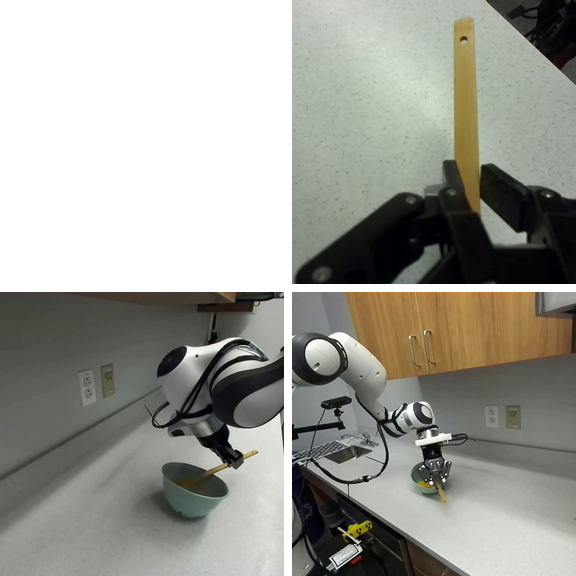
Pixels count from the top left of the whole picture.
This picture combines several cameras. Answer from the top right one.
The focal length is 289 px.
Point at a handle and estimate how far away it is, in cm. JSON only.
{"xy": [466, 99], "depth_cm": 17.1}
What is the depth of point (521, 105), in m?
0.275
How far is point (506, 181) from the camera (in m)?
0.137
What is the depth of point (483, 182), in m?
0.170
